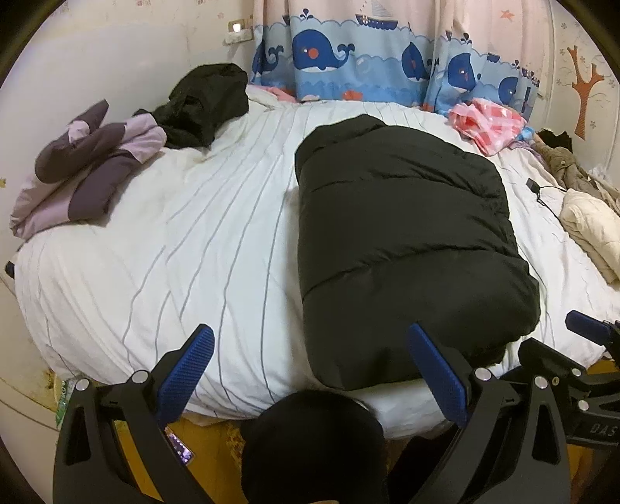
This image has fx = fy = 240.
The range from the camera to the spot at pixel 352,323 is 15.4 centimetres.
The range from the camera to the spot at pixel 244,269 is 29.7 centimetres.
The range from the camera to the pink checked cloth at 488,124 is 68.9 centimetres.
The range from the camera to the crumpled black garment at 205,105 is 60.1 centimetres.
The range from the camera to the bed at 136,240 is 31.7 centimetres.
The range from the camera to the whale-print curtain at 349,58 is 80.7 centimetres.
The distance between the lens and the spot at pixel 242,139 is 74.3 centimetres.
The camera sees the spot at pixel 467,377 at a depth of 6.1 centimetres.
